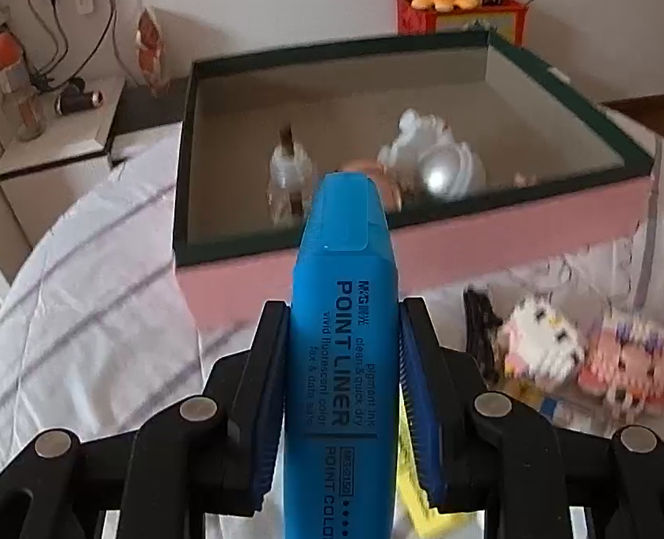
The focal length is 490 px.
Operator: Need depth of pixel (551, 88) from the camera. (in inches)
Robot: 13.0 inches
Operator: camera to pixel (201, 69) distance pls
(in inches)
Robot: 14.6 inches
Operator: depth of pixel (287, 49)
(in inches)
Robot: 14.9 inches
Operator: What's the depth to pixel (34, 216) in inches?
Robot: 39.6 inches
Operator: What's the distance to pixel (540, 455) from the camera position in inches?
Robot: 2.6 inches
Operator: In this image, is pixel (137, 99) over 30 inches away from the camera?
Robot: yep
